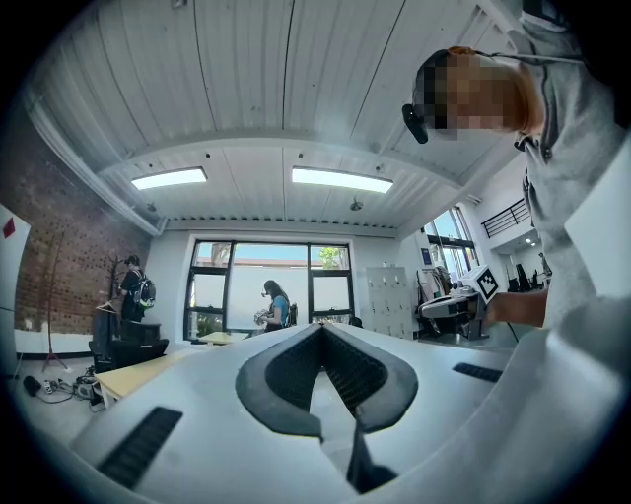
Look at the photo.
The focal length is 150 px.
Give the depth of the spot at pixel [302, 300] relative to the camera. (in meters) Just the number.
2.81
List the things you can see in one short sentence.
There are people, gripper jaws, ceiling lights, windows, lockers, a brick wall, a table and cables on the floor.
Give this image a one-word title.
Workshop
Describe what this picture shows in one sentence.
A fisheye view from a gripper shows a bright room with a white ceiling, a brick wall and large windows, with someone in a grey top close by on the right and two other people further back.
Which is the more distant of the person at pixel [276, 306] and the spot at pixel [189, 322]?
spot at pixel [189, 322]
